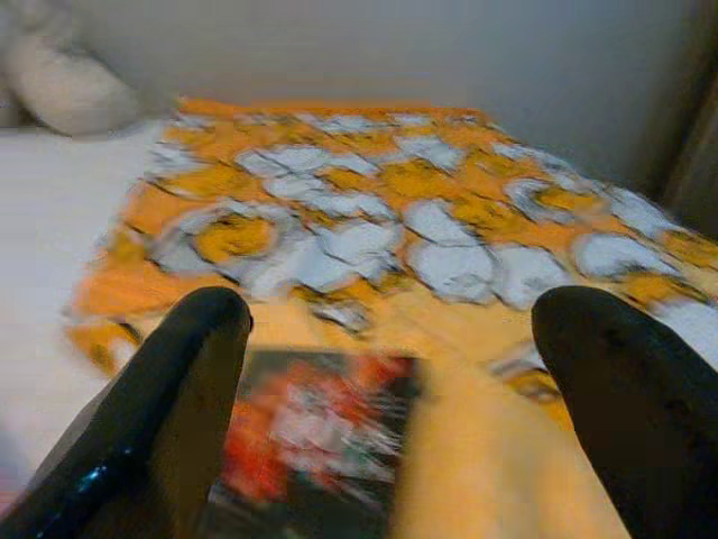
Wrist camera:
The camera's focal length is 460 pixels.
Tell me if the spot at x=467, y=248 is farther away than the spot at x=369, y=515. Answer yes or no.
Yes
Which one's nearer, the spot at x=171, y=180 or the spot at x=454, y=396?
The spot at x=454, y=396
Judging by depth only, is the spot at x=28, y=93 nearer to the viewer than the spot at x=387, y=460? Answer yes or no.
No
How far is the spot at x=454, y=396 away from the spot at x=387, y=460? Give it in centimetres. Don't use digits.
Six centimetres
